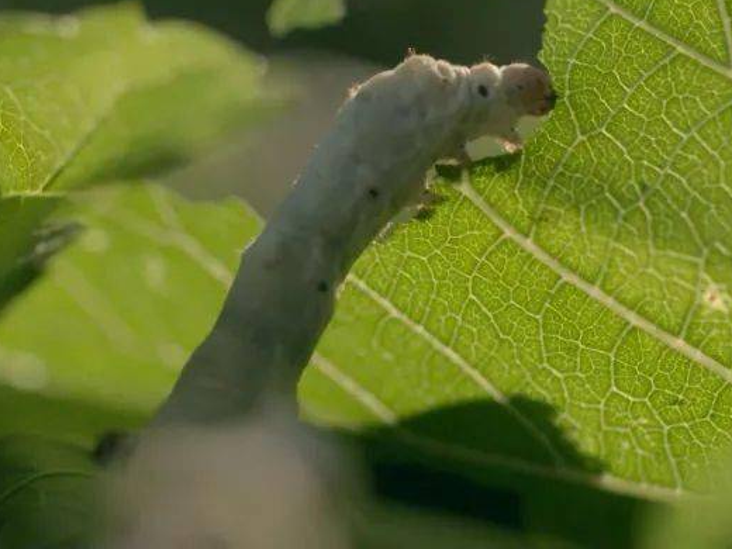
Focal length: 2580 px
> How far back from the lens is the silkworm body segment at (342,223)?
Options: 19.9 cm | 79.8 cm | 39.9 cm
19.9 cm
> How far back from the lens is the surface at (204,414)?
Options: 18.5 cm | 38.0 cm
18.5 cm
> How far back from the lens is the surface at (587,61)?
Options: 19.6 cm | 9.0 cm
19.6 cm
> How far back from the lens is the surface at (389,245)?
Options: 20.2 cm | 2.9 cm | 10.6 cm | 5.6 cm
20.2 cm
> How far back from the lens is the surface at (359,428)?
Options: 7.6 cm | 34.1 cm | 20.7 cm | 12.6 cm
20.7 cm
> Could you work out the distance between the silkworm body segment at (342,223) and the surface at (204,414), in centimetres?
2.1 cm.
